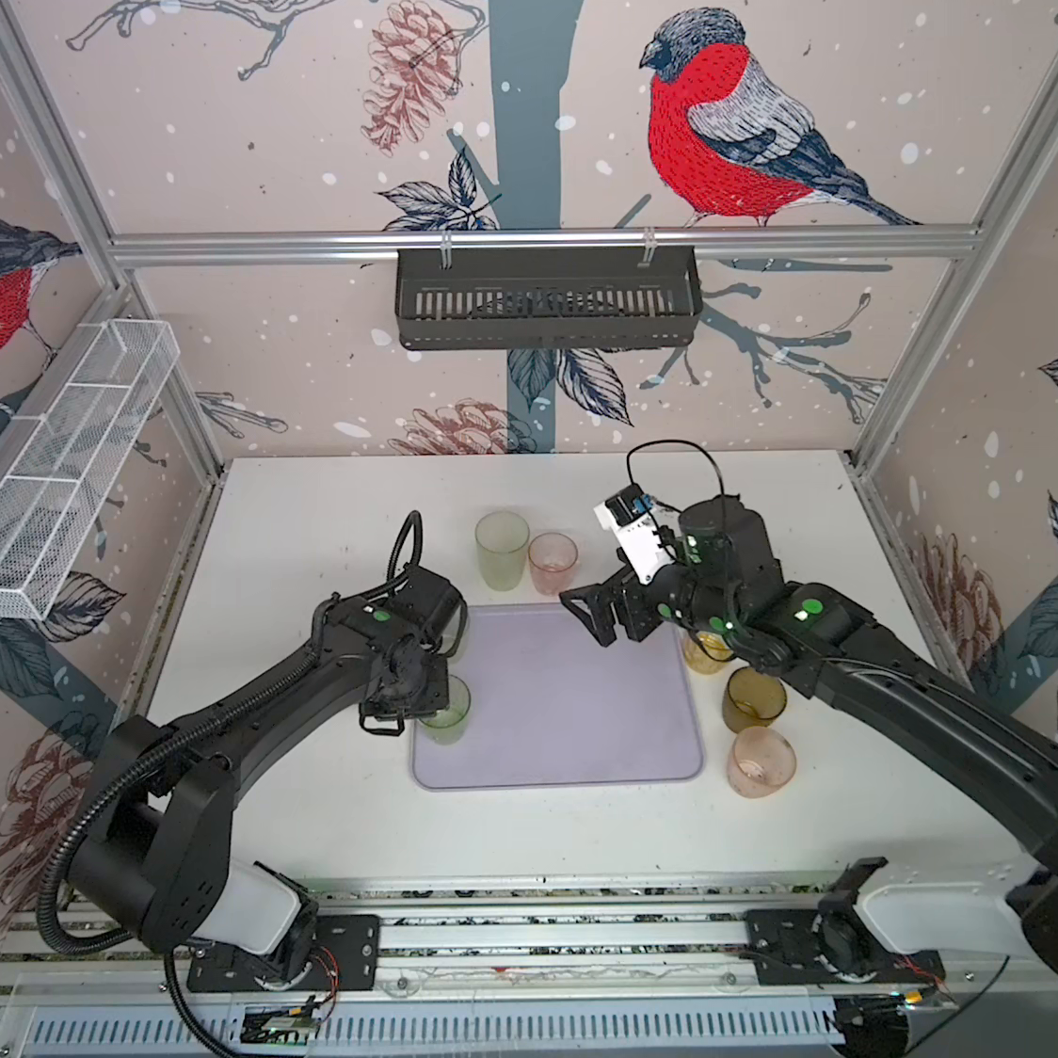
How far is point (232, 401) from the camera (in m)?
1.18
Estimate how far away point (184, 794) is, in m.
0.42
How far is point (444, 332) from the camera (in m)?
0.93
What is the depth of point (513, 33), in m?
0.79
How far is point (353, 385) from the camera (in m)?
1.13
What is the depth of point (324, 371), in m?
1.12
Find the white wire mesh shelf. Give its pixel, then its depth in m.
(3, 567), 0.703 m
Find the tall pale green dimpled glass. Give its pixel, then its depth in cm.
(501, 537), 98.6 cm
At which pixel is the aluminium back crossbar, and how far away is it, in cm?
(408, 246), 94.5 cm
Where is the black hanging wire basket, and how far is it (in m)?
(447, 299), 0.952 m
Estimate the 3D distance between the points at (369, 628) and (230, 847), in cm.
21.0
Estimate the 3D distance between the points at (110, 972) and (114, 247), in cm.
88.7
